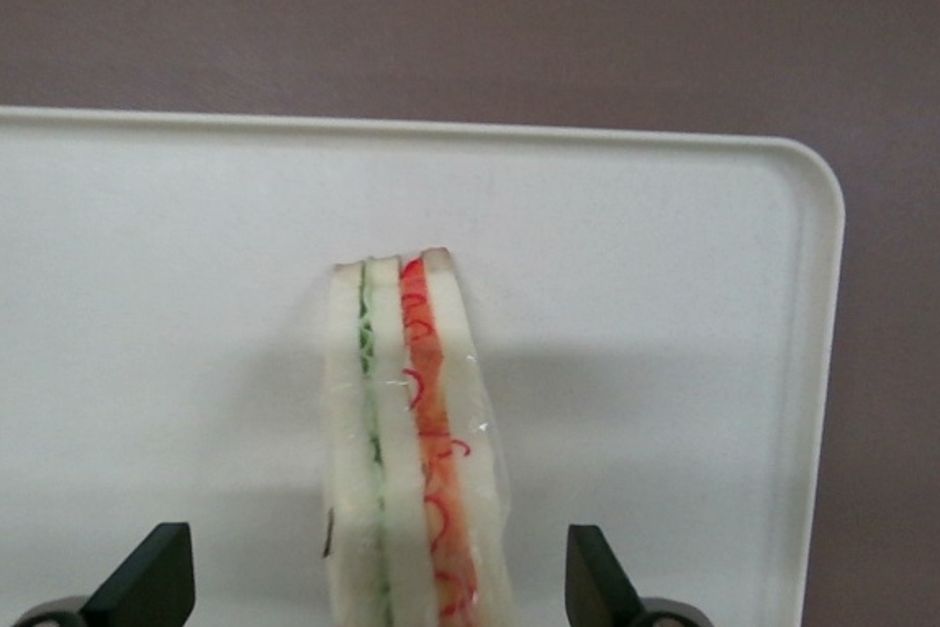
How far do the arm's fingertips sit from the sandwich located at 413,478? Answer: ~0.8 in.
